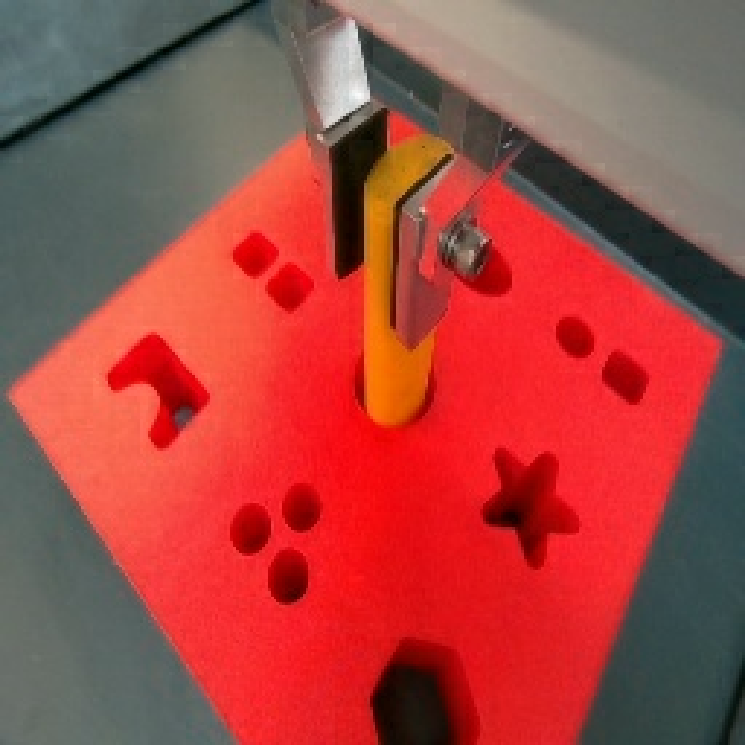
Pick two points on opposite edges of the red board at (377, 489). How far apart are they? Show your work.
Real span ≈ 23.3 cm
Edges: (185, 659), (624, 272)
Apparent span = √((624 - 185)² + (659 - 272)²) = 585 px
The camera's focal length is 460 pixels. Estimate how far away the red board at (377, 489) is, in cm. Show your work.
Distance from the camera = focal length · real span / apparent span = 460 · 23.3 / 585 = 18.3 cm
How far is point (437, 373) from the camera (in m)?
0.200
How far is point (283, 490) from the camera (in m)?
0.176
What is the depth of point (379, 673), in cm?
15.0
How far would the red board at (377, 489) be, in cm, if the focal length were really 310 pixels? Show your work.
Distance from the camera = focal length · real span / apparent span = 310 · 23.3 / 585 = 12.3 cm
